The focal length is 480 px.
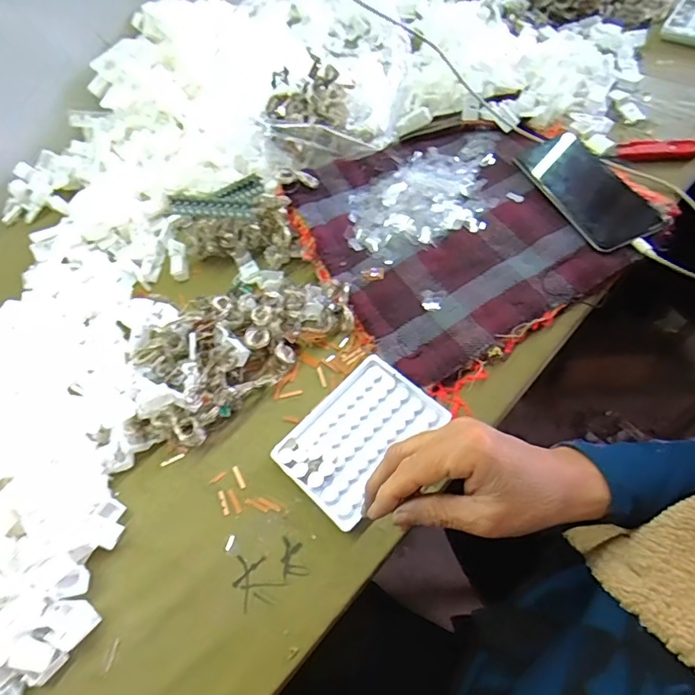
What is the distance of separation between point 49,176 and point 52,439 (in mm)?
387

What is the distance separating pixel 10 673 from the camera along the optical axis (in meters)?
0.343

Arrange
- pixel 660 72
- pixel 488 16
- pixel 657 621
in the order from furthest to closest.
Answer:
pixel 488 16, pixel 660 72, pixel 657 621

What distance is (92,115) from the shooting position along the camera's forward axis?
64.5 centimetres

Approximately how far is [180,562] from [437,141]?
1.716 ft

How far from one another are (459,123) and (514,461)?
458 mm

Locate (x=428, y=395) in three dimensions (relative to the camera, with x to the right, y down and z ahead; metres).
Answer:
(0.070, 0.042, 0.419)

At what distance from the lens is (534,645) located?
37.5cm

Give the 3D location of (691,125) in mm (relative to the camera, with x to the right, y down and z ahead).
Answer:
(410, -264, 575)

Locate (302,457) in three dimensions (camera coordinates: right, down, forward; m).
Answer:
(-0.038, 0.092, 0.402)

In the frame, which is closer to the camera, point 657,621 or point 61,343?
point 657,621

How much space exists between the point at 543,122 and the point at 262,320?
41.0 cm

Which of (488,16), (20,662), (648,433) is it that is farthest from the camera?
(648,433)

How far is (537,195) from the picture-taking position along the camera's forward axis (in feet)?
1.688

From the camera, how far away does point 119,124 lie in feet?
2.087

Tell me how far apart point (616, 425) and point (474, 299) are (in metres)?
0.877

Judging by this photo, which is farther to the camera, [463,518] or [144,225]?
[144,225]

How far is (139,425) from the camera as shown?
43.2cm

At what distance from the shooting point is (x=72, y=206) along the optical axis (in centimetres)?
59.0

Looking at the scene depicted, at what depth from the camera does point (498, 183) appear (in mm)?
533

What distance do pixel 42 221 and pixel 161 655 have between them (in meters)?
0.544

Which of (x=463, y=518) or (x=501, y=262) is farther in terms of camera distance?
(x=501, y=262)

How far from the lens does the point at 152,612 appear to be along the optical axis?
1.202 ft
